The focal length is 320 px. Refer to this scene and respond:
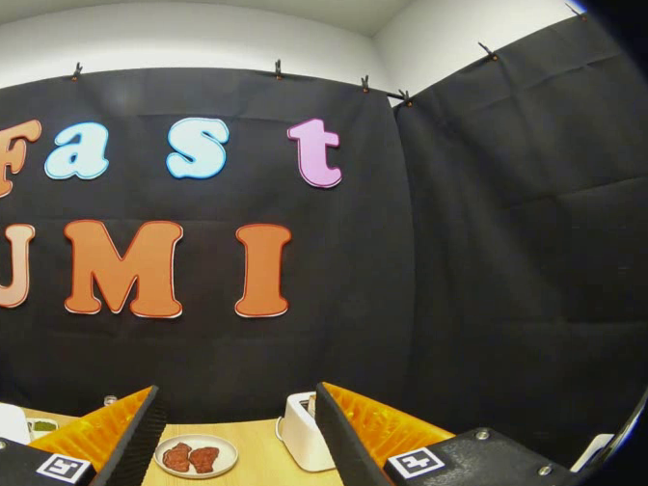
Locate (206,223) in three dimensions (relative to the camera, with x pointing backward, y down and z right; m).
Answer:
(-0.819, -0.065, -0.326)

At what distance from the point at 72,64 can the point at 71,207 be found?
0.783 meters

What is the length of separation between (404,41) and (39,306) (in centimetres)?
241.5

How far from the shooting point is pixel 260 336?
2.788 feet

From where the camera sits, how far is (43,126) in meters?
0.634

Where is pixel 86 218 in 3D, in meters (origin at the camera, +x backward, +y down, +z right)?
(-0.681, -0.089, -0.661)

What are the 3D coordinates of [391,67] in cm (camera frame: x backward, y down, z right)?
(-168.1, -126.5, 53.6)

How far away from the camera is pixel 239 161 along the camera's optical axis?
0.883 meters

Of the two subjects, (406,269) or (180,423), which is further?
(406,269)

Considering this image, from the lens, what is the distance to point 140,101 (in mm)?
780

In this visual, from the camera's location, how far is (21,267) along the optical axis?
0.577 metres

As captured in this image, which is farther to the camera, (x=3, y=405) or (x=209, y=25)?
(x=209, y=25)

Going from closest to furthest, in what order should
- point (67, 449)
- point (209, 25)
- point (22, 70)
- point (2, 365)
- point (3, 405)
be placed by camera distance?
1. point (67, 449)
2. point (3, 405)
3. point (2, 365)
4. point (22, 70)
5. point (209, 25)

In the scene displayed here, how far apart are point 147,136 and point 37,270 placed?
584mm

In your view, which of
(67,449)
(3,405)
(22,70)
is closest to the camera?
(67,449)

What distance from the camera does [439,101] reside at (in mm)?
1019

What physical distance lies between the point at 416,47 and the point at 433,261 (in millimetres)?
1507

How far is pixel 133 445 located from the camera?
76mm

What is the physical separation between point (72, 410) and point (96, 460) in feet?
3.299

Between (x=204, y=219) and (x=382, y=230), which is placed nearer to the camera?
(x=204, y=219)

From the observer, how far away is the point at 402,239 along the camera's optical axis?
1.075m

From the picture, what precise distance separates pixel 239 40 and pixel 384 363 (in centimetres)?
173.7

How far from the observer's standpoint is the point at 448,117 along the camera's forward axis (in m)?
0.987
